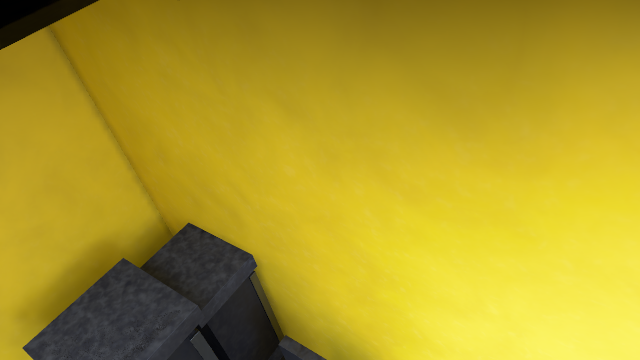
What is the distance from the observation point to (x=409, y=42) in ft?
3.408

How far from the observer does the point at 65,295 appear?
2569mm

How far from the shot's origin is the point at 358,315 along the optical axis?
2.157 metres

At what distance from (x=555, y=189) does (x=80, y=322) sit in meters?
2.074

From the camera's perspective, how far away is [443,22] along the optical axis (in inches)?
37.77

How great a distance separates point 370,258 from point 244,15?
0.977m

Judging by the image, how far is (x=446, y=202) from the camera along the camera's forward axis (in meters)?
1.306

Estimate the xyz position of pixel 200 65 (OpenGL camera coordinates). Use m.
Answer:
(-0.413, 0.395, -1.591)

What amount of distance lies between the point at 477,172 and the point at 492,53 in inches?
13.12

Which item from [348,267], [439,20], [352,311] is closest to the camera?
[439,20]

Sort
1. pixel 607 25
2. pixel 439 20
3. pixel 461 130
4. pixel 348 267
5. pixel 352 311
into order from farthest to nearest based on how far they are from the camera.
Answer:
pixel 352 311, pixel 348 267, pixel 461 130, pixel 439 20, pixel 607 25

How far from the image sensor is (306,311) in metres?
2.528

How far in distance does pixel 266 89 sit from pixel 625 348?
4.161 ft

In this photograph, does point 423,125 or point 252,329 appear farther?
point 252,329

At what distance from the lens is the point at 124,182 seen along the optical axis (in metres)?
2.669

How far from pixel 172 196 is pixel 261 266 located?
2.129ft

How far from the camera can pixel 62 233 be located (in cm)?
245.1

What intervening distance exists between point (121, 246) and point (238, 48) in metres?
1.848

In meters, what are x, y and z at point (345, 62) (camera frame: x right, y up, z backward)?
(0.066, 0.303, -1.190)

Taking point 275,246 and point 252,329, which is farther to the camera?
point 252,329

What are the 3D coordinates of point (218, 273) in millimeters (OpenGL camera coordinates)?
(-529, -487, -2403)

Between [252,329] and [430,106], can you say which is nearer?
[430,106]

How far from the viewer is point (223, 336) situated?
2.522 meters
